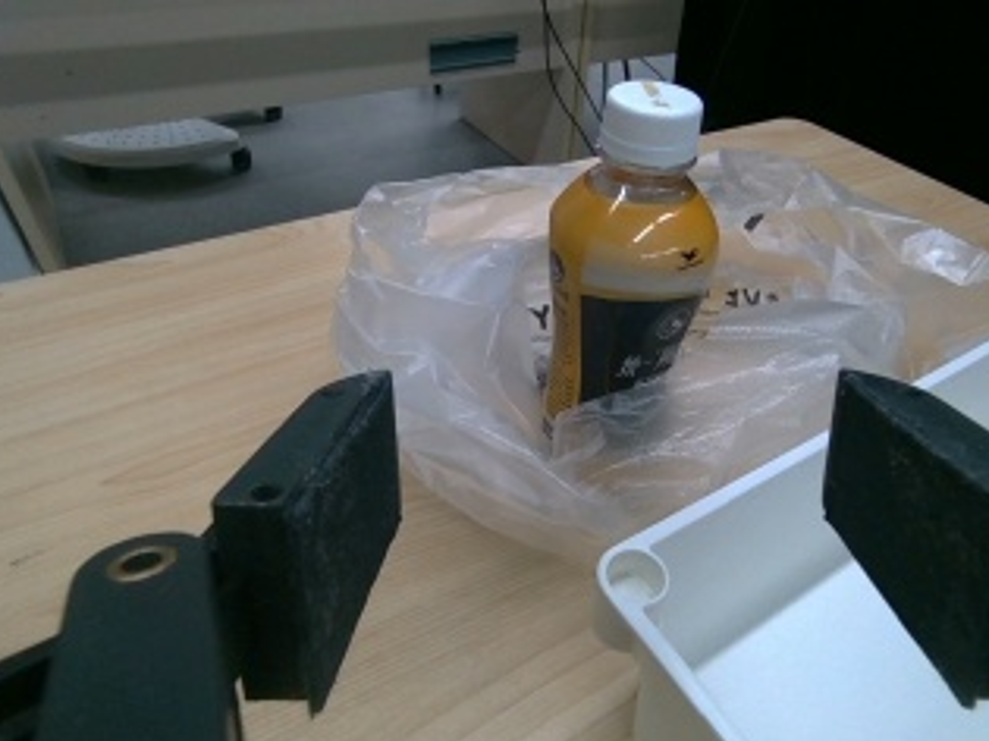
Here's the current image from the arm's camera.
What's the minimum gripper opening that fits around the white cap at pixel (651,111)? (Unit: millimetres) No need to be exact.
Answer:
~28 mm
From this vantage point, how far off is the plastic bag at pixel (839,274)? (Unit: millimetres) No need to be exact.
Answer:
~369 mm
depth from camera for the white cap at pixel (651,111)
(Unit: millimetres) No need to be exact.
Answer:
~195 mm
